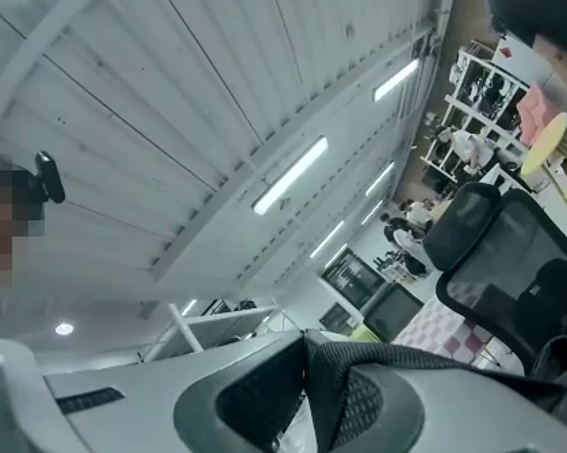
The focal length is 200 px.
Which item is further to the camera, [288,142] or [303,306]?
[303,306]

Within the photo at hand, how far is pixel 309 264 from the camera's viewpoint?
190.37 inches

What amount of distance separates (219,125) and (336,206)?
3.32 metres

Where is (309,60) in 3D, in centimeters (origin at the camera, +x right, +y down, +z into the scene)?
(23.0, -172.3, 177.1)

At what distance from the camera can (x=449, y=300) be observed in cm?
58.9

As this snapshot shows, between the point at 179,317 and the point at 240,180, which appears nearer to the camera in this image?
the point at 179,317

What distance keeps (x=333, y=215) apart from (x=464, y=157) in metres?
2.99

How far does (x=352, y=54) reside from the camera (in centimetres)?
203.4

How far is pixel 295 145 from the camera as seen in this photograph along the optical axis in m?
2.56

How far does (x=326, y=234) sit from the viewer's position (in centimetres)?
475.6

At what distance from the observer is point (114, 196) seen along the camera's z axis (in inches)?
56.01

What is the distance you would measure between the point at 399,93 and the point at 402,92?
0.654 feet

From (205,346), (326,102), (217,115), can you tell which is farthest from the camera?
(326,102)

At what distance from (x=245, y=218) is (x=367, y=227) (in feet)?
11.27

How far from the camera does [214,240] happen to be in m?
2.72

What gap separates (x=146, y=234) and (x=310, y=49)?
247.2cm

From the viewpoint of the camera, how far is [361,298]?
4.96 meters

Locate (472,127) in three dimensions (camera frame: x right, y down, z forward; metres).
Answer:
(3.752, -2.044, 2.895)

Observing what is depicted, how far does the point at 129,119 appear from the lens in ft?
3.84

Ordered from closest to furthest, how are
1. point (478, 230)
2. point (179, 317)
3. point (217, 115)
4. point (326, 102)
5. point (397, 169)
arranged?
point (478, 230) < point (179, 317) < point (217, 115) < point (326, 102) < point (397, 169)

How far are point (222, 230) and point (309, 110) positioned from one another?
186.2 cm

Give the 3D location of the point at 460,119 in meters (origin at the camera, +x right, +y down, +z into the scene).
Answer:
(3.542, -2.228, 3.008)

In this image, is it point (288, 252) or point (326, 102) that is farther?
point (288, 252)
